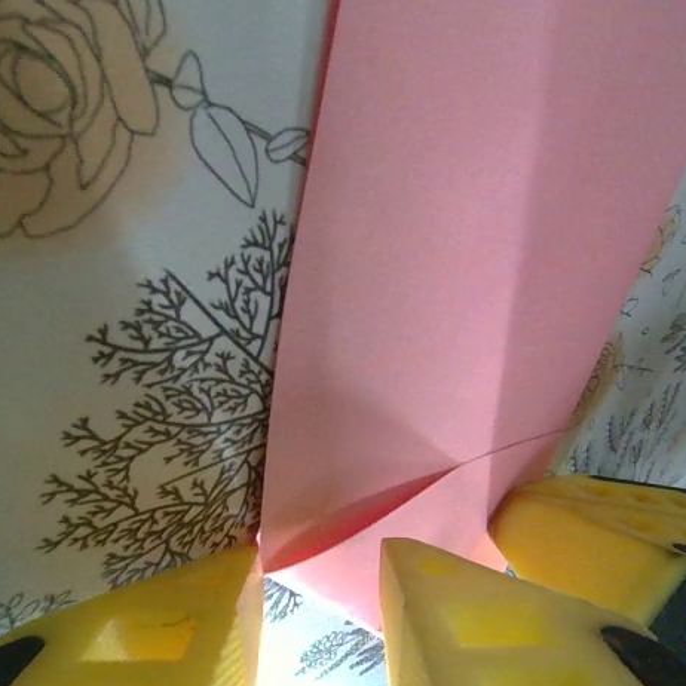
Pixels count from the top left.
**Could you tell me the side and height adjustment to line the gripper up with the pink paper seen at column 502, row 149?**
right by 2.7 cm; up by 6.2 cm

**How far forward until the jaws are level with the pink paper?**
~2.2 cm

